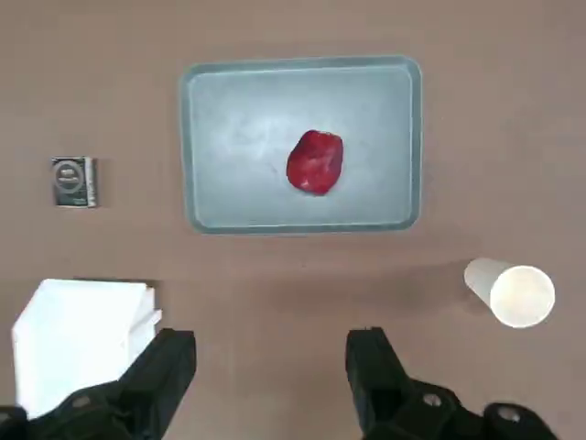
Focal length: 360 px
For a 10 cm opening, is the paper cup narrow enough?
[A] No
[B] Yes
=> B
